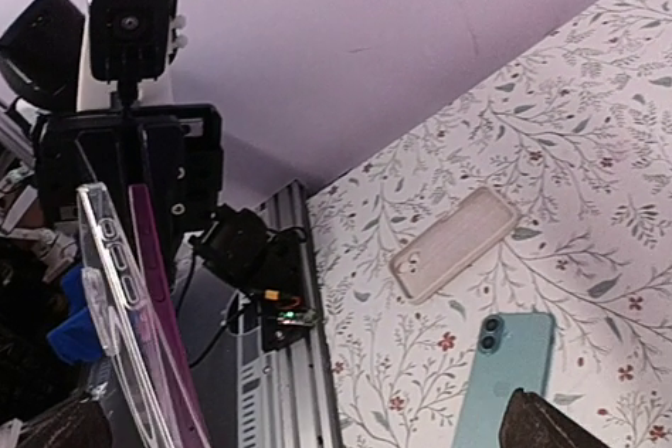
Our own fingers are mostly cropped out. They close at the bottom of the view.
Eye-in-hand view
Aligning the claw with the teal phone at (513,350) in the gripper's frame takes 0.19 meters to the right and 0.20 meters down.
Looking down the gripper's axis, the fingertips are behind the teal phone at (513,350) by 0.22 meters.
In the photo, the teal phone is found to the right of the gripper.
